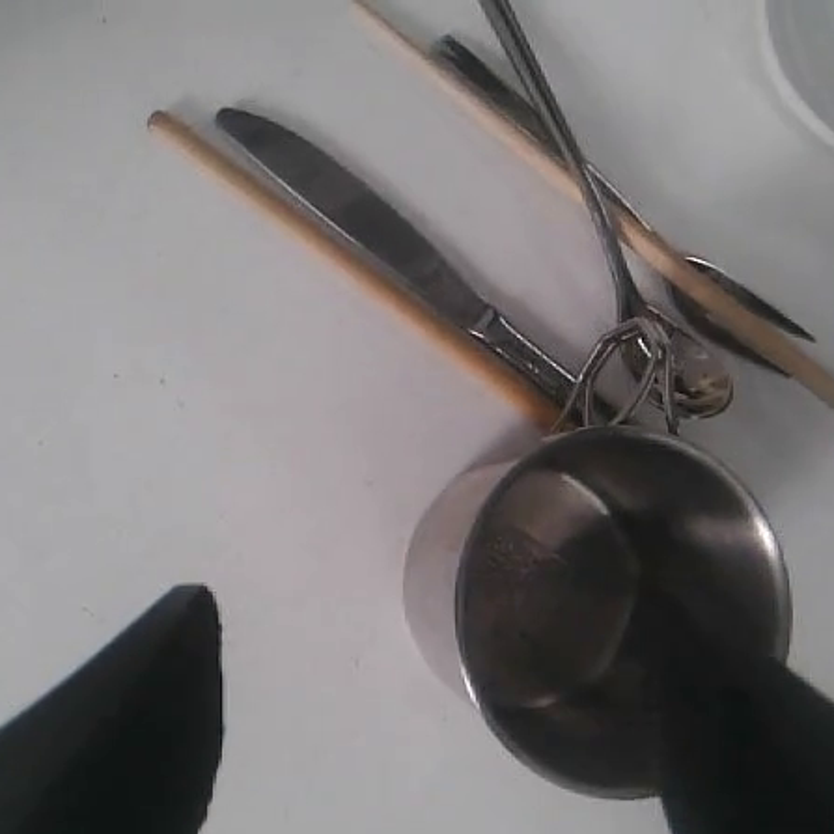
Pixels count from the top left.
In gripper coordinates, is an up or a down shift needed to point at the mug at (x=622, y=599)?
down

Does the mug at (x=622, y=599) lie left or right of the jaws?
right

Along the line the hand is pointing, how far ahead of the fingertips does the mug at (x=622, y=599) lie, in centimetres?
14.6

